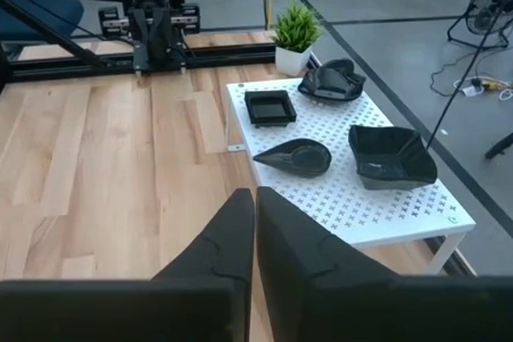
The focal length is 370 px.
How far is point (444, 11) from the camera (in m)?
3.44
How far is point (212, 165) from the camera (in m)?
0.66
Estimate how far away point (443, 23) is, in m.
3.25
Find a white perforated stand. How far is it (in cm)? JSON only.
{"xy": [373, 218], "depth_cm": 40.4}
